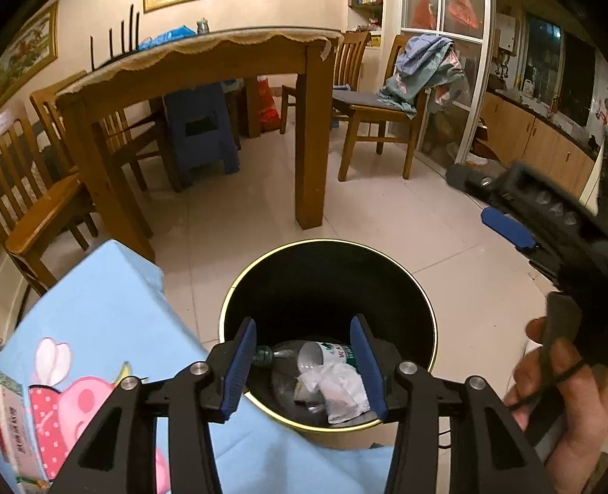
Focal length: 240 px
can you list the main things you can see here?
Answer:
trash bin, wooden table, chairs, blue stool, blue cloth, gripper, a hand
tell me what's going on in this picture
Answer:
a gripper with two blue-padded fingers is held over a dark bin with some trash in it, in a tiled room with a wooden table and chairs.
how about the trash can @ (x=328, y=274), is it farther than 0.8 m from the camera
Answer:
Nope.
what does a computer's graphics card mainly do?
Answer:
renders images for the display
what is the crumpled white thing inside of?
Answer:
the black bin
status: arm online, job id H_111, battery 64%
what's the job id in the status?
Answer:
H_111
how far apart the spot at pixel (x=254, y=235) and the bin @ (x=429, y=317)
Use meters. Reply in plain English.
Answer:
It's about 0.847 m.
Between the crumpled tissue @ (x=340, y=389) and the trash can @ (x=328, y=274), what's the distance? Use meters. Reply in plain English.
Answer:
About 0.174 m apart.
What's the depth of the crumpled tissue @ (x=340, y=389) in this frame? Use meters. Reply in plain English.
Answer:
0.306 m.
